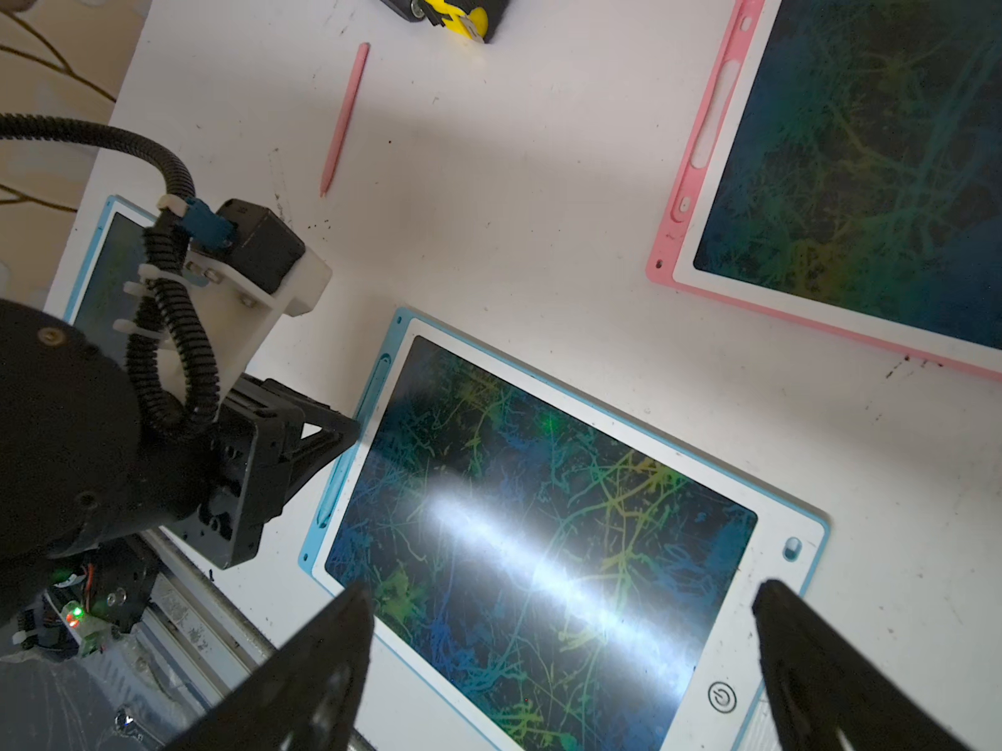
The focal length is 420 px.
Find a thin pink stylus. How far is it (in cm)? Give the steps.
Pixel: (362, 53)
Edge pixels: (322, 196), (365, 43)
Size in pixels = √((365 − 322)² + (196 − 43)²) = 159 px
Real size ≈ 11.9 cm
Depth = focal length × real size / size in pixels = 420 × 11.9 / 159 = 31.4 cm
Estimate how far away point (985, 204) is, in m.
0.19
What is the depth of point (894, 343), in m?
0.20
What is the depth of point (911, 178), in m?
0.20
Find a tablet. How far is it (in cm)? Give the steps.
Pixel: (563, 558)
Edge pixels: (468, 721), (622, 417)
Size in pixels = √((622 − 468)² + (721 − 417)²) = 341 px
Real size ≈ 18.8 cm
Depth = focal length × real size / size in pixels = 420 × 18.8 / 341 = 23.2 cm
